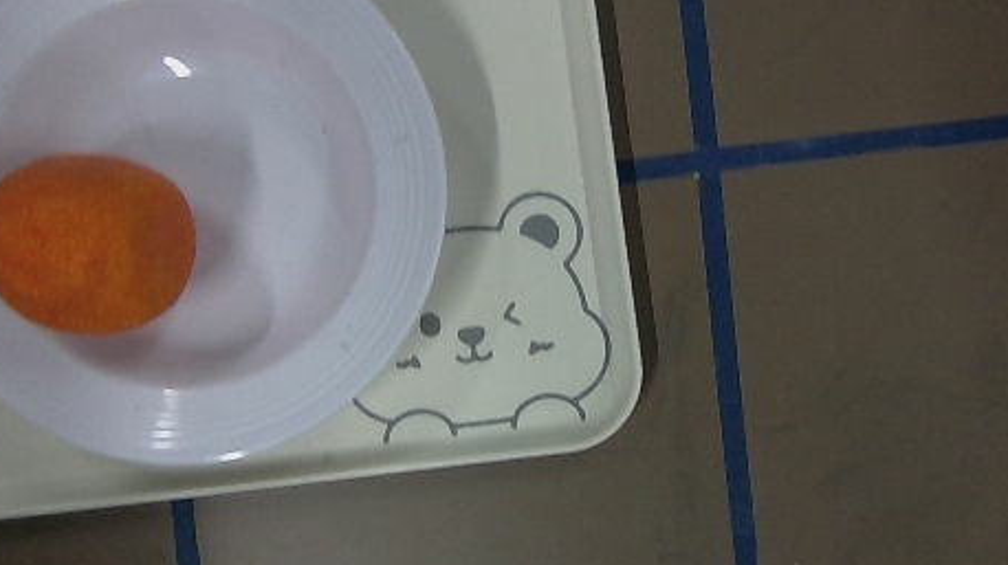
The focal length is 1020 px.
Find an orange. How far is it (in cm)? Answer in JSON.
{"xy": [84, 231], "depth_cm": 38.2}
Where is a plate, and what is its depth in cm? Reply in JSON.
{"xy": [188, 45], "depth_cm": 43.5}
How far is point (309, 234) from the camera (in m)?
0.436
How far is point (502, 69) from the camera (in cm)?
43.0
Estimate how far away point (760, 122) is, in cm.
43.0
